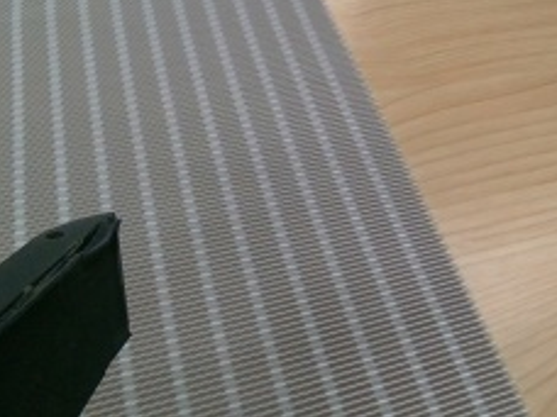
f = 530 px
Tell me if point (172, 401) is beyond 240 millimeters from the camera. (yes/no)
No

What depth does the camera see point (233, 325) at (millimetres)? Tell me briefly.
Roughly 153 millimeters.

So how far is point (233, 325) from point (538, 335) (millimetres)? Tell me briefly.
Somewhere around 92 millimeters.

